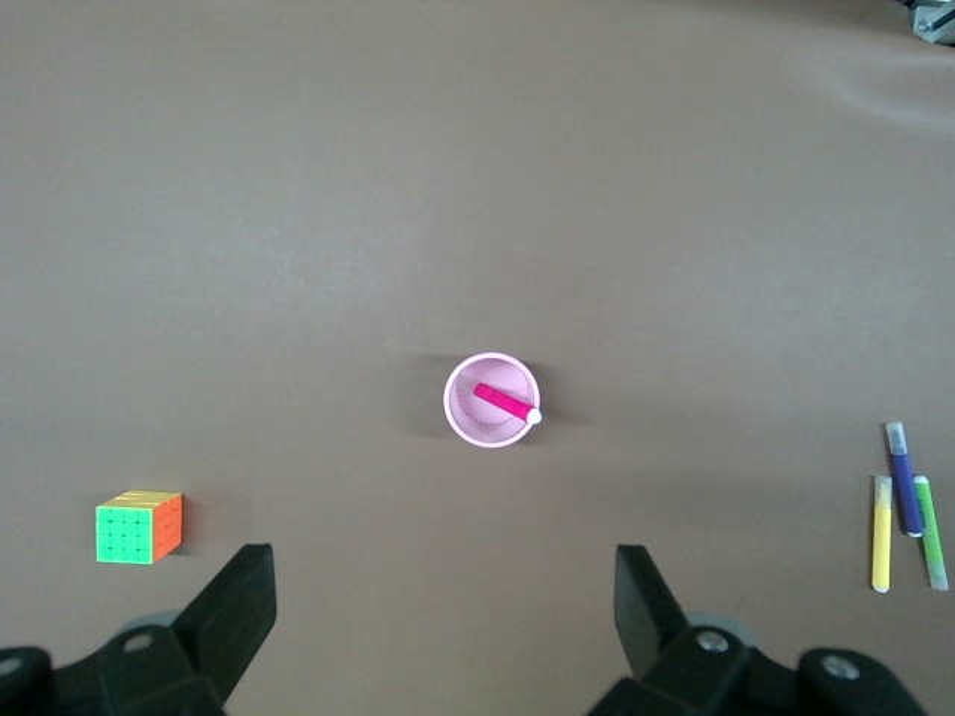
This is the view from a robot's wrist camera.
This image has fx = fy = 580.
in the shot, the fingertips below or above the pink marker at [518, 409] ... Below.
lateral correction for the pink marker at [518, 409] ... Right.
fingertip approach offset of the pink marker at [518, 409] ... 38 cm.
